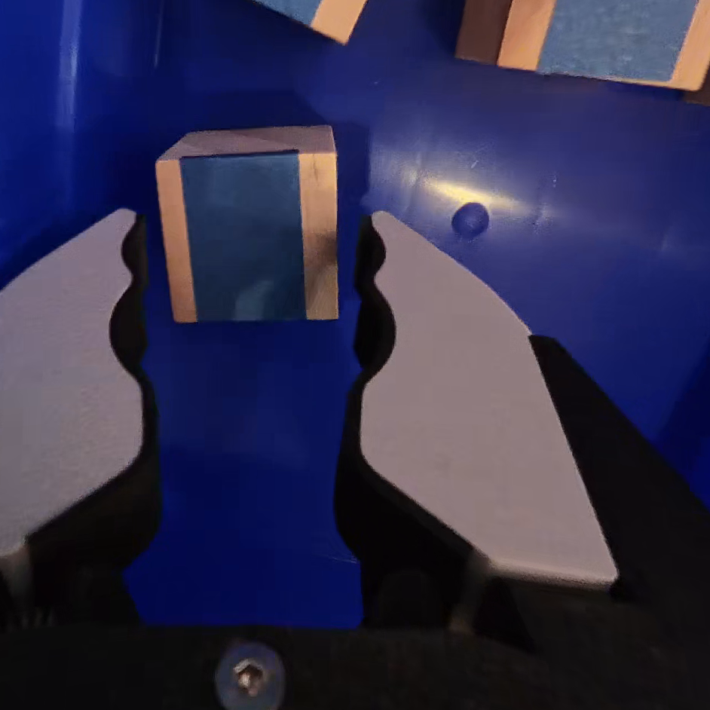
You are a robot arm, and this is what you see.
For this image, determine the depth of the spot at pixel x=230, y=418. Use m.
0.198 metres
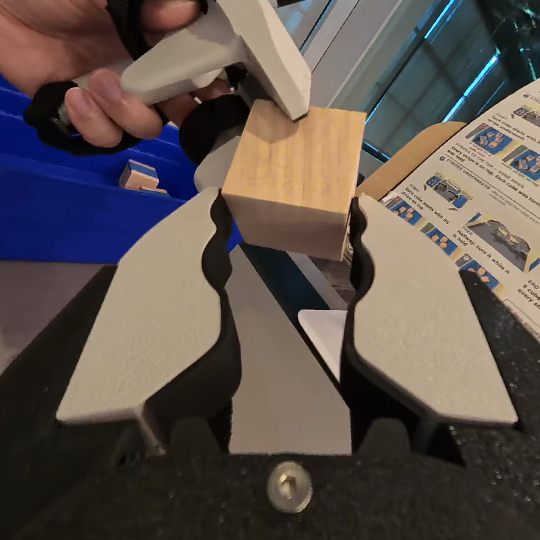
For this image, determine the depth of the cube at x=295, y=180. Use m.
0.112 metres
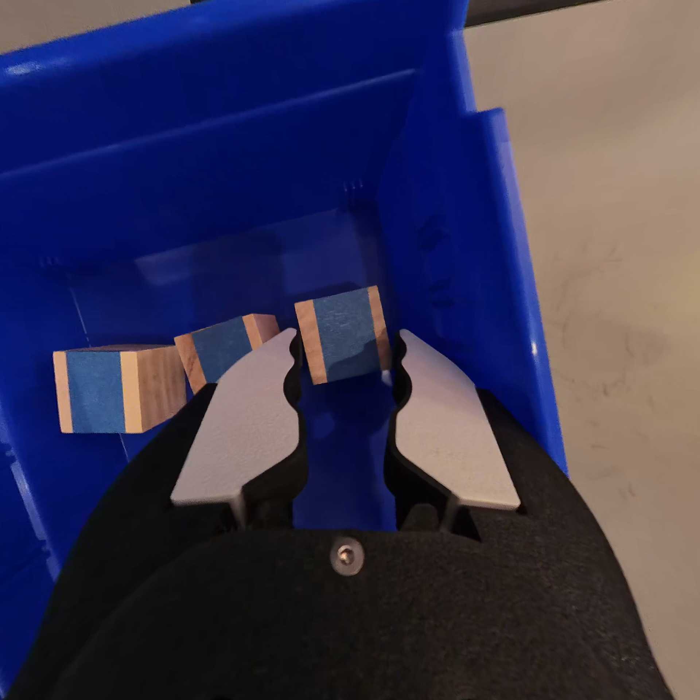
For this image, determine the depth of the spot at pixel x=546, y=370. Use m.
0.075 metres
